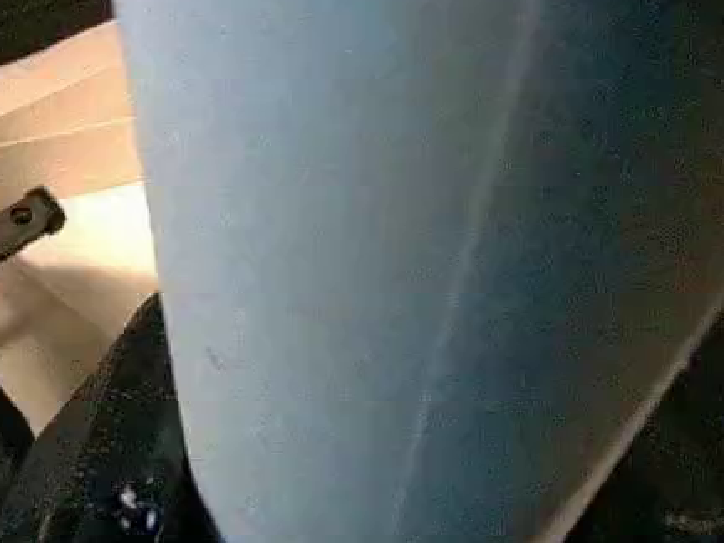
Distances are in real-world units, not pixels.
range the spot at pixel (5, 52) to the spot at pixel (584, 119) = 688 mm
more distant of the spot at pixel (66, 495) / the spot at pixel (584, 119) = the spot at pixel (66, 495)
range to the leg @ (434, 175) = 43 mm
